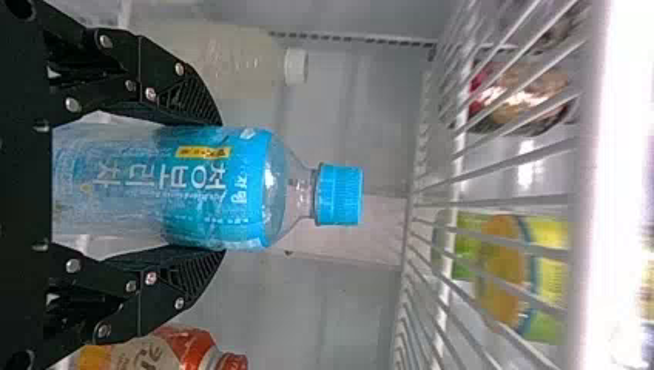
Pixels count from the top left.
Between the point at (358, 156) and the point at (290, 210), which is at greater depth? the point at (358, 156)
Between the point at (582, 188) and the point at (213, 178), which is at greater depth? the point at (213, 178)
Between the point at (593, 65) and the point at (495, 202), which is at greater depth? the point at (495, 202)
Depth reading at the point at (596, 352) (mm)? approx. 78 mm
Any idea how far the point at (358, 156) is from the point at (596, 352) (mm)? approx. 362 mm
